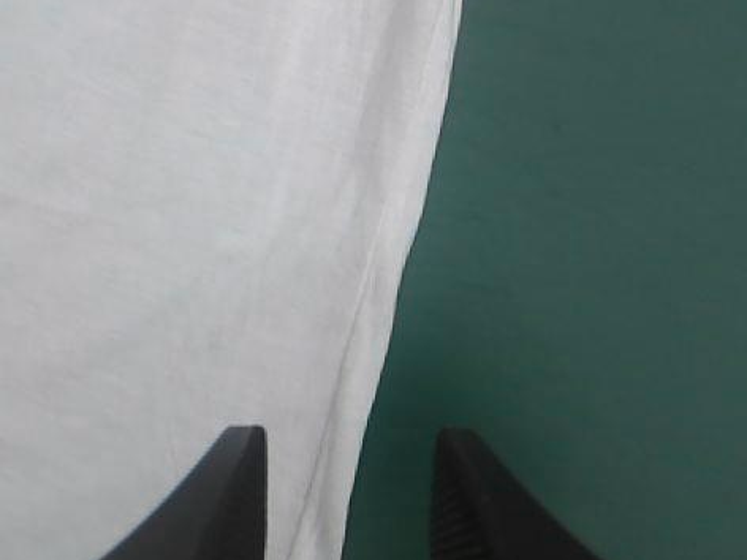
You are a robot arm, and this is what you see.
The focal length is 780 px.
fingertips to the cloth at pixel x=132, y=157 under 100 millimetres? No.
